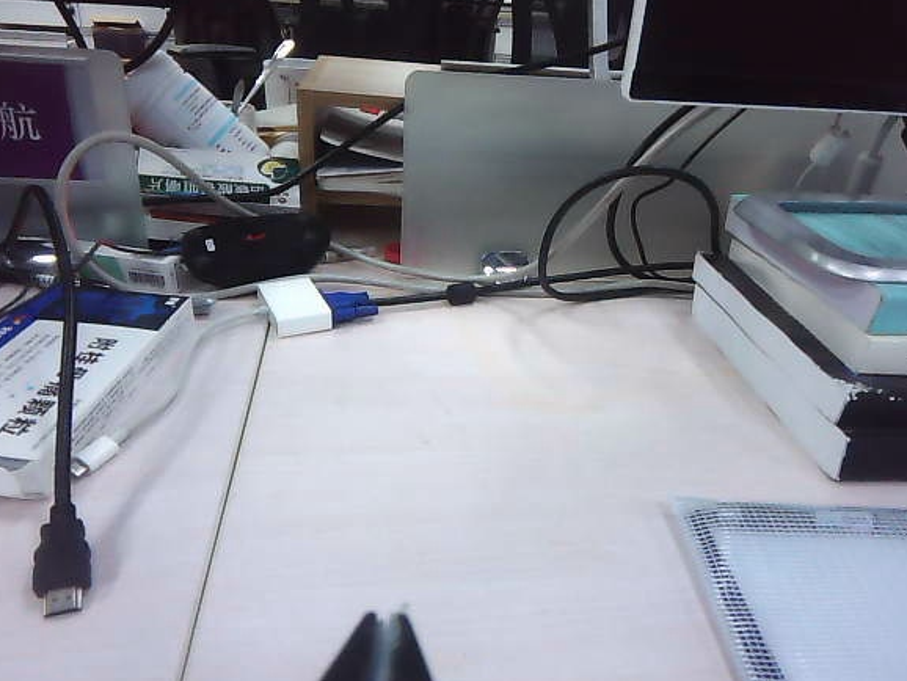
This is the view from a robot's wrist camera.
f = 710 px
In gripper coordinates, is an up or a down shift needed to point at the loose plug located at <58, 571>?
down
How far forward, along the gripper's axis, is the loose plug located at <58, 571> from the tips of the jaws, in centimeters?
13.9
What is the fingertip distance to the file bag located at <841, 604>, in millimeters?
285
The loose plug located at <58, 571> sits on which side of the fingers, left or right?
left
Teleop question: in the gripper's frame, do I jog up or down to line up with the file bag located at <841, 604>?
down
